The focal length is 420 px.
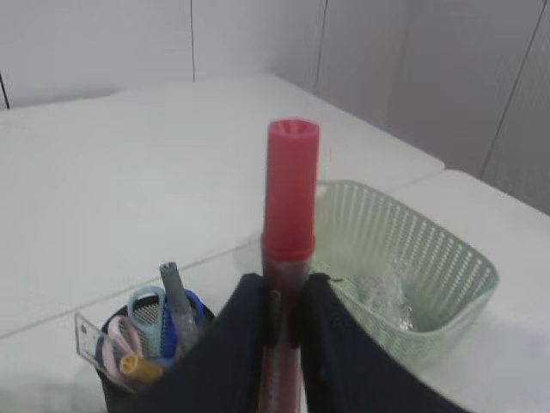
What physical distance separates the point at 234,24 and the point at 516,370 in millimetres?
883

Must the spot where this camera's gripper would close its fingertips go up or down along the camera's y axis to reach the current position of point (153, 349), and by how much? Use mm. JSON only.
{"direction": "down", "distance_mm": 84}

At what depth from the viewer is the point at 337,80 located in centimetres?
128.9

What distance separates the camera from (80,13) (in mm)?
815

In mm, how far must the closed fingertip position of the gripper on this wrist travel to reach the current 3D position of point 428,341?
251

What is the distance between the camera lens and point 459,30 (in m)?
1.207

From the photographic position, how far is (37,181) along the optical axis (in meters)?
0.627

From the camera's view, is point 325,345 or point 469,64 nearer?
point 325,345

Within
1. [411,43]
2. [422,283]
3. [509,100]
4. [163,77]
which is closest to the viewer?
[422,283]

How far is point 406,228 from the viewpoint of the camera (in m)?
0.477

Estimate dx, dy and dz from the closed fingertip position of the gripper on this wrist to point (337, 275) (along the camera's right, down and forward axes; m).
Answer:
(0.072, 0.068, 0.384)

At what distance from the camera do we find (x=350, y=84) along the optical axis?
1.328m

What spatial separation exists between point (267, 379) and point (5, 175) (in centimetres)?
65.4

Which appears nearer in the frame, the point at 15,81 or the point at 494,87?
the point at 15,81

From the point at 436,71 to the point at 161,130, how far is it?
0.902 m

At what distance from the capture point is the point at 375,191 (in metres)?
0.501

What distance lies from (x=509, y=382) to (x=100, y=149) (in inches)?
25.84

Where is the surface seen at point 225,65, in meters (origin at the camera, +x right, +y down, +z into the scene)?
(-0.123, -0.314, 1.054)

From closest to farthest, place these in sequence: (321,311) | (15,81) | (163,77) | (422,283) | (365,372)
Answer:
(365,372)
(321,311)
(422,283)
(15,81)
(163,77)

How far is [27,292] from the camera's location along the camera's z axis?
45.1cm

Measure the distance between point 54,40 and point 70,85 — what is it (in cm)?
9.4

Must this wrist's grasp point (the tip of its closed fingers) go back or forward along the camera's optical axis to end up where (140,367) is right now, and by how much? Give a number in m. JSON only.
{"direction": "forward", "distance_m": 0.140}

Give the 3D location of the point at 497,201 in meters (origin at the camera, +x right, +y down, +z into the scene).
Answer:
(0.352, 0.015, 0.677)

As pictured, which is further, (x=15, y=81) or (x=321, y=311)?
(x=15, y=81)

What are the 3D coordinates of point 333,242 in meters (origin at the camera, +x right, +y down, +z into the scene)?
(0.075, 0.064, 0.538)

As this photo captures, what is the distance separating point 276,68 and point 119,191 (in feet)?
2.178

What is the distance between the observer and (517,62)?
1.106 meters
